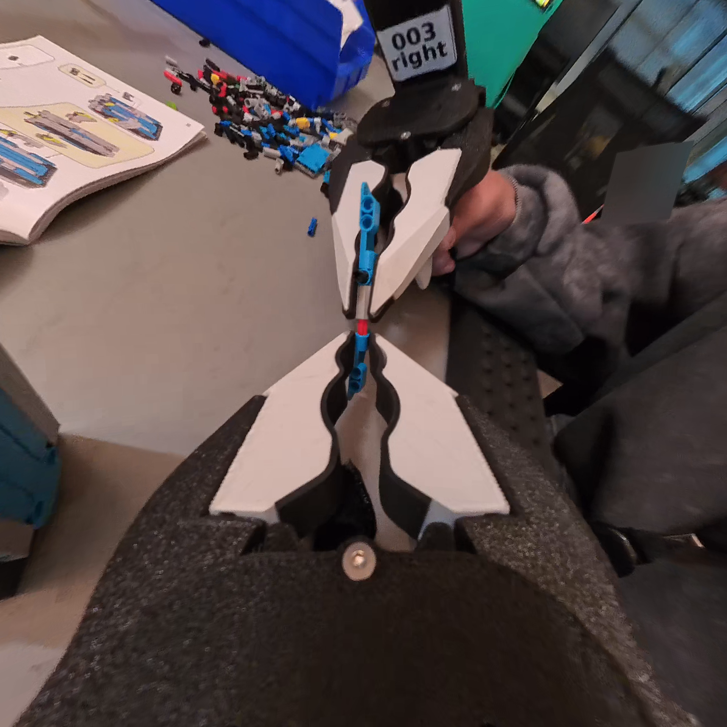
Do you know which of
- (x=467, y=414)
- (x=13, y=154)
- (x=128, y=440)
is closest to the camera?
(x=467, y=414)

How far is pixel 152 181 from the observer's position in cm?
22.0

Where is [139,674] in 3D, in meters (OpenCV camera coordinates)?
(-0.029, 0.041, 0.040)

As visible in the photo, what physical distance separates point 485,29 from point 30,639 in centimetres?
151.8

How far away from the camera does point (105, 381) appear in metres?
0.143

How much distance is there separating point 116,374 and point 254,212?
0.563ft

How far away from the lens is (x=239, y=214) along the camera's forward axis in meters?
0.243

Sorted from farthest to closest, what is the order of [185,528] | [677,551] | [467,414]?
[677,551] > [467,414] > [185,528]

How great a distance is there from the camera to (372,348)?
12.6 cm

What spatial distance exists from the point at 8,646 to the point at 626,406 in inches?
14.00

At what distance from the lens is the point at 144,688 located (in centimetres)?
3.9

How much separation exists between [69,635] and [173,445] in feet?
0.220

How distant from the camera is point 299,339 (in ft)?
0.681

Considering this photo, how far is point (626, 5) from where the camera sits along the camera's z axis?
4257 millimetres

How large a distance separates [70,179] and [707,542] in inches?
16.89

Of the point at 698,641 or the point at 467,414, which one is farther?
the point at 698,641

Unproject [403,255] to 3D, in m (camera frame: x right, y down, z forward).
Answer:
(0.019, -0.051, 0.145)

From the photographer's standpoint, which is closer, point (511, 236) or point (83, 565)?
point (83, 565)

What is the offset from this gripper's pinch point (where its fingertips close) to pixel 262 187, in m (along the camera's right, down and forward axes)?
(-0.091, -0.144, 0.122)

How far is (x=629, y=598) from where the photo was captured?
0.653ft

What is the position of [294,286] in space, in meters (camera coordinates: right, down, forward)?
(-0.052, -0.058, 0.231)

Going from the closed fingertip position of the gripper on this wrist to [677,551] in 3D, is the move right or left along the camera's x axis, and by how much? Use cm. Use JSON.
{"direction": "right", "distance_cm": 19.7}

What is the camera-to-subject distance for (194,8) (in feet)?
1.165

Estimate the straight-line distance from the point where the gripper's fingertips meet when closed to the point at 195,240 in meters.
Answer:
0.147

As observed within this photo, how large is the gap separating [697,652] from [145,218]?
1.354 feet

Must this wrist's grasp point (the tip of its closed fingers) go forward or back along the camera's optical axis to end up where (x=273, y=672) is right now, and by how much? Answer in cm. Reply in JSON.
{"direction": "back", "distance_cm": 11.2}

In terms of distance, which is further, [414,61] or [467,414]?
[414,61]
